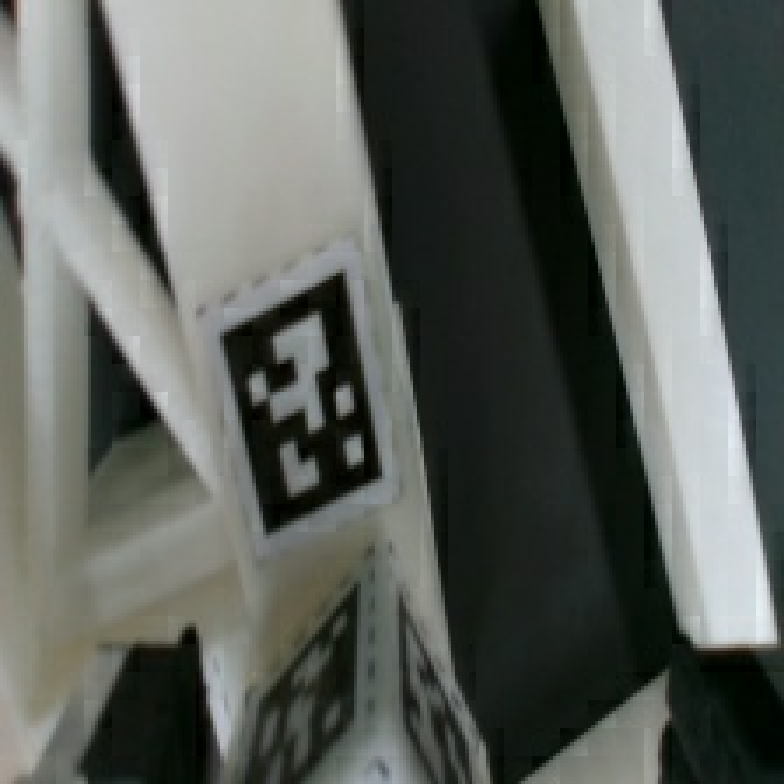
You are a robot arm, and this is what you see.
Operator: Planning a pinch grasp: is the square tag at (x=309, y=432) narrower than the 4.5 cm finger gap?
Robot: yes
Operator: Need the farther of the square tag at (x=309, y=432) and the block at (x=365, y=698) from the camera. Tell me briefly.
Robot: That would be the square tag.
